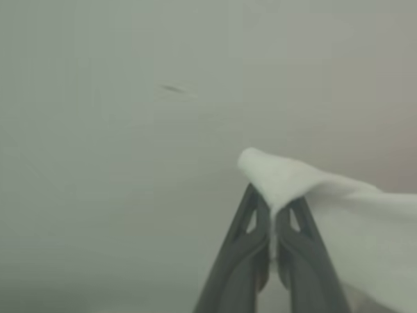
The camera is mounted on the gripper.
- Answer this for the image: the point at (118, 293) closer to the camera than the plain pale wall at pixel (121, 63)?
(A) No (B) Yes
- A
- Find which of the point at (41, 294) and the point at (378, 70) lies farther from the camera.
(A) the point at (41, 294) (B) the point at (378, 70)
- A
- Report the depth value at the point at (201, 51).
(A) 372 millimetres (B) 182 millimetres (C) 533 millimetres (D) 260 millimetres
- D
- Is distance camera to the point at (144, 205) smaller than 700 millimetres?
(A) Yes (B) No
- A
- Depth estimate for the point at (20, 267), please.
(A) 224 millimetres (B) 456 millimetres
- B
- Could you tell me how far apart the point at (41, 294) and the plain pale wall at pixel (121, 63) really are?
(A) 341 millimetres (B) 200 millimetres
- A
- Let me know the depth of the point at (297, 51).
(A) 241 millimetres (B) 141 millimetres
- A
